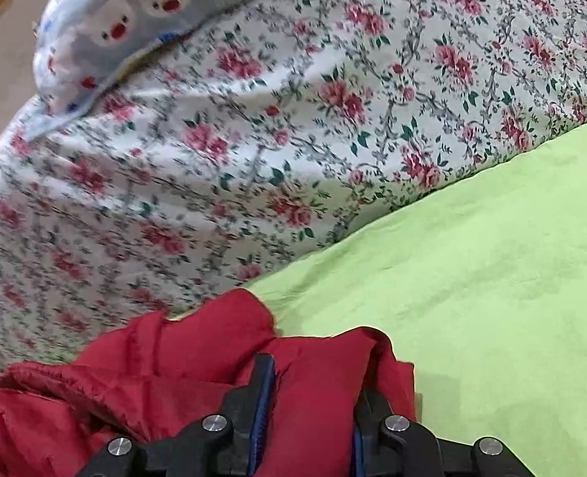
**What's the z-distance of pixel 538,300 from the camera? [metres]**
0.177

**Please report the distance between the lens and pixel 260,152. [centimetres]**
28.3

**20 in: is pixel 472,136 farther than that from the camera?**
no

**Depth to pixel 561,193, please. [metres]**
0.225

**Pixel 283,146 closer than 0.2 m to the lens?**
no

